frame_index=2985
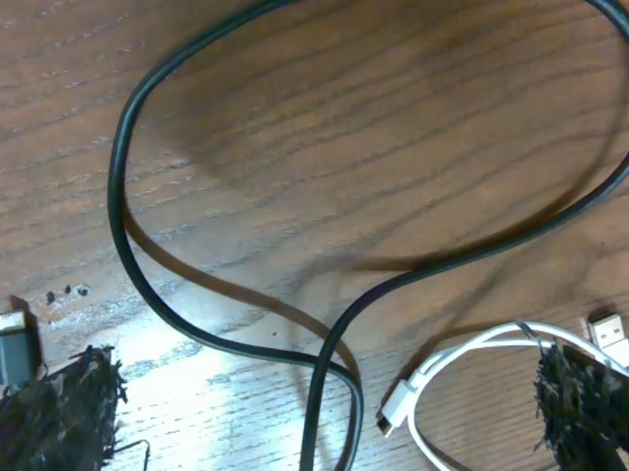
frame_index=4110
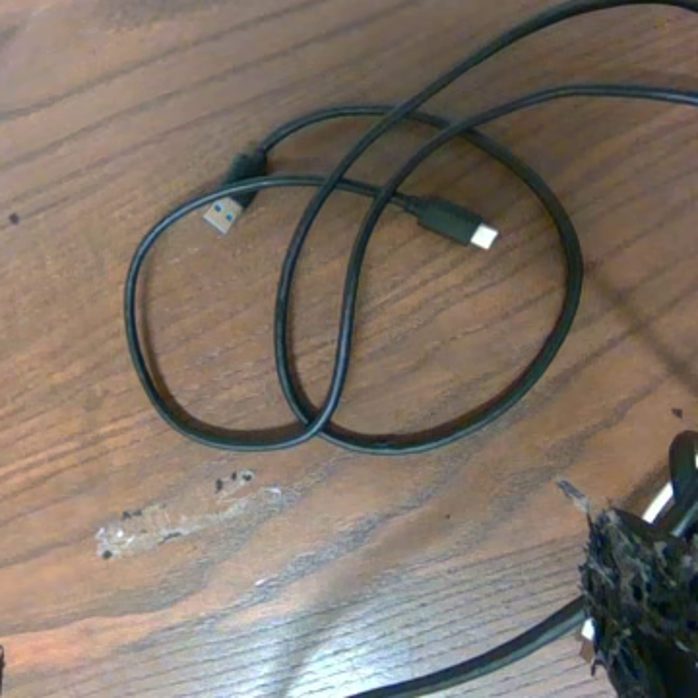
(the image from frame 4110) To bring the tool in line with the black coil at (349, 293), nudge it right.
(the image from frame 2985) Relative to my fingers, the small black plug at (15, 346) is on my left.
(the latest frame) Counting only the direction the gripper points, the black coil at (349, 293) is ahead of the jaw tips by 15.0 centimeters.
